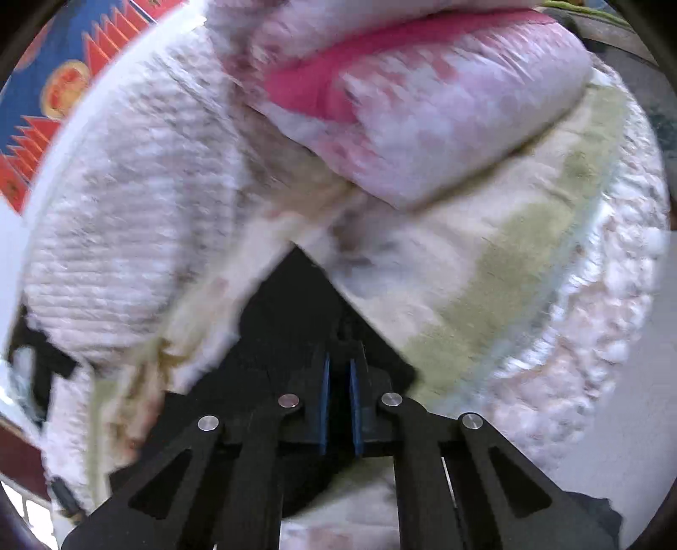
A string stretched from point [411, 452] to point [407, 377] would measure eleven centimetres.
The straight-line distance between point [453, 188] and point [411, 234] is seven centimetres.
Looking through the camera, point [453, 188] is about twenty-three centimetres away.
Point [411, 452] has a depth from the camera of five centimetres.
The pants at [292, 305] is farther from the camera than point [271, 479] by seventeen centimetres.
